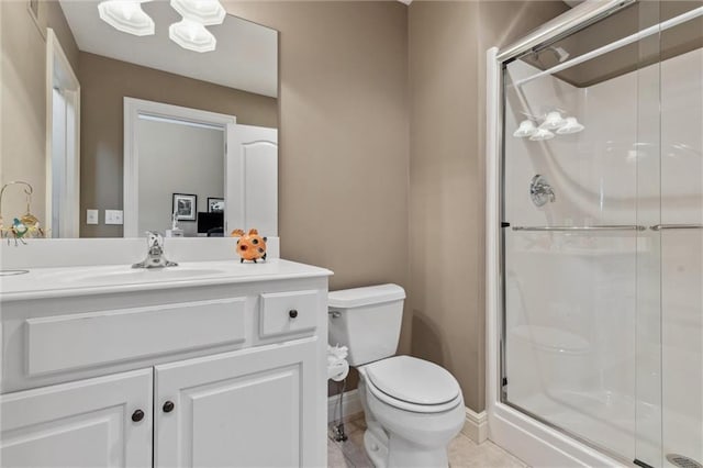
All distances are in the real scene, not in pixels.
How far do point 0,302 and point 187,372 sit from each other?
426 millimetres

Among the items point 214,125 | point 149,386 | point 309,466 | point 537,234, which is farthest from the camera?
point 537,234

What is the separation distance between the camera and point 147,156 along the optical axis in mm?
1375

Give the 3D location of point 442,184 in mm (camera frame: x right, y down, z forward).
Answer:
(497, -274, 1874)

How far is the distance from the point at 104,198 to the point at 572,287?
89.2 inches

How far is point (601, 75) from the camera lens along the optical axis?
1.93 m

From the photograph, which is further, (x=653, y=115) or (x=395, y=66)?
(x=395, y=66)

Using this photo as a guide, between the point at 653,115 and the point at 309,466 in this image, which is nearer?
the point at 309,466

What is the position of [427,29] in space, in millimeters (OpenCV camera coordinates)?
(437, -1174, 1959)

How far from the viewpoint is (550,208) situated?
1863 mm

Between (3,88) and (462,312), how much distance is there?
199 cm

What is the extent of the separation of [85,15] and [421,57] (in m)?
1.59

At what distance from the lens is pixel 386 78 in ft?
6.57

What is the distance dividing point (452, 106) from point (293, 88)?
83 centimetres

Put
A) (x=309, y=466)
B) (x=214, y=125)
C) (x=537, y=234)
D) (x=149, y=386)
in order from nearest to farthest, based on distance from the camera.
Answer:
1. (x=149, y=386)
2. (x=309, y=466)
3. (x=214, y=125)
4. (x=537, y=234)

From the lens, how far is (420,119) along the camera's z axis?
2010mm

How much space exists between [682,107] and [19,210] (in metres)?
2.80

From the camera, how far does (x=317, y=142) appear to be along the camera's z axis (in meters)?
1.76

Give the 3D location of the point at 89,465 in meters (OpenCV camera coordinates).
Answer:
(-0.63, 0.55, 0.82)

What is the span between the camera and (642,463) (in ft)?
4.17

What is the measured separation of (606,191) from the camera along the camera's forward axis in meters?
1.88

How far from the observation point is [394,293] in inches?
67.2
